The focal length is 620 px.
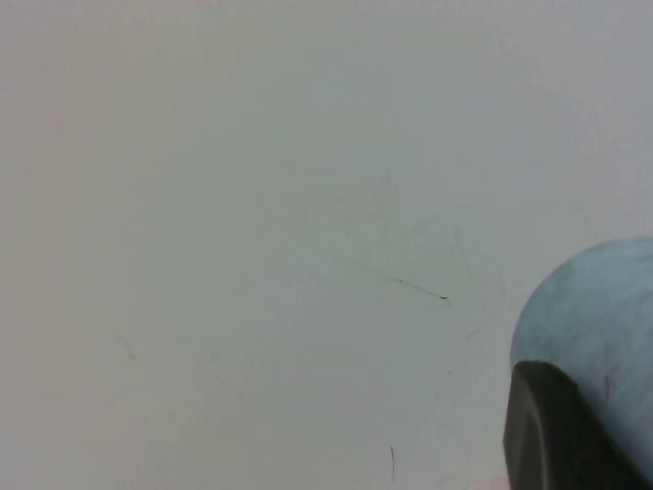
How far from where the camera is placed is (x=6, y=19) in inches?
12.66

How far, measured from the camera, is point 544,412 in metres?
0.094

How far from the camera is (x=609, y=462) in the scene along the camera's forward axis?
81mm
